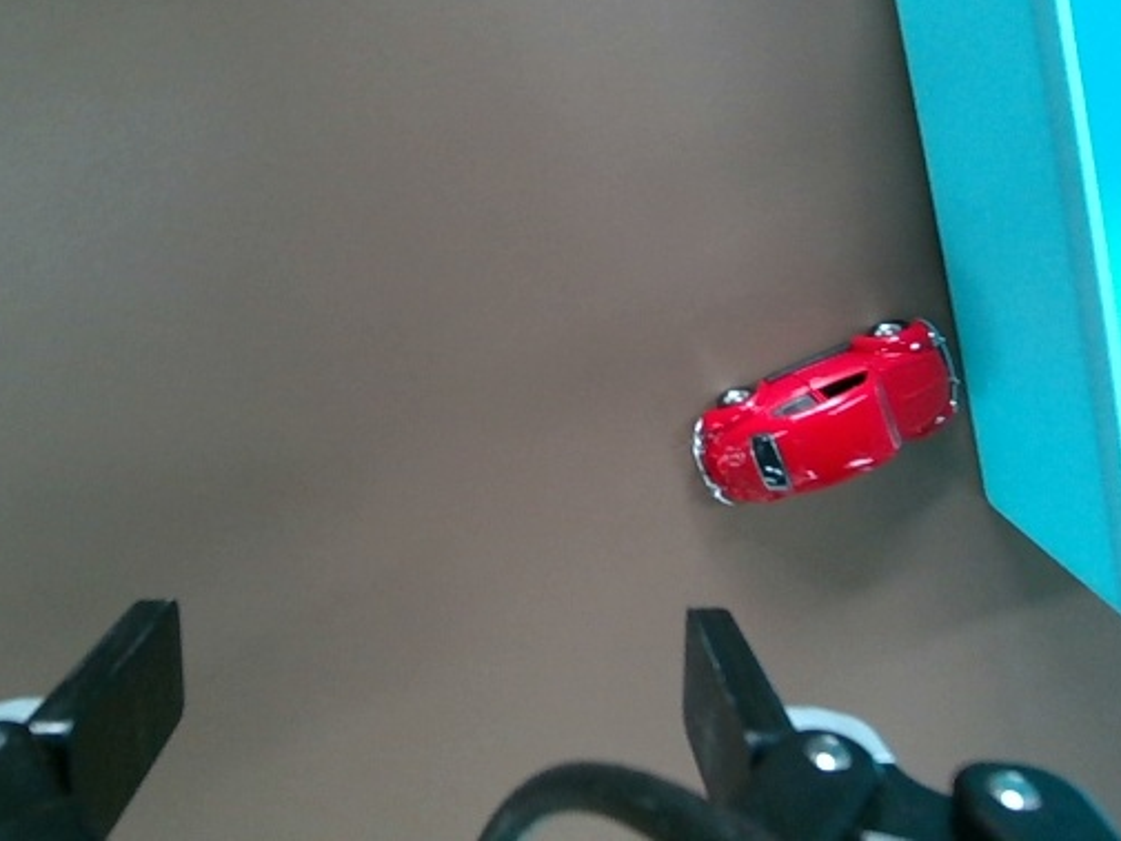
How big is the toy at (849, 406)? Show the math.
Real span: about 8.9 cm
Endpoints: (702, 471), (950, 363)
Span in the image = sqrt((950 - 702)^2 + (471 - 363)^2) = 270 px
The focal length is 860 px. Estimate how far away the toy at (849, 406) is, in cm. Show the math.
Distance from the camera = focal length * real span / span in the image = 860 * 8.9 / 270 = 28.3 cm
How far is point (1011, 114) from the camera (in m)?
0.226
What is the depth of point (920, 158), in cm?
28.5
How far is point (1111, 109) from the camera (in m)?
0.294
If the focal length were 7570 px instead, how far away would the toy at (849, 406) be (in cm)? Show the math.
Distance from the camera = focal length * real span / span in the image = 7570 * 8.9 / 270 = 249.5 cm
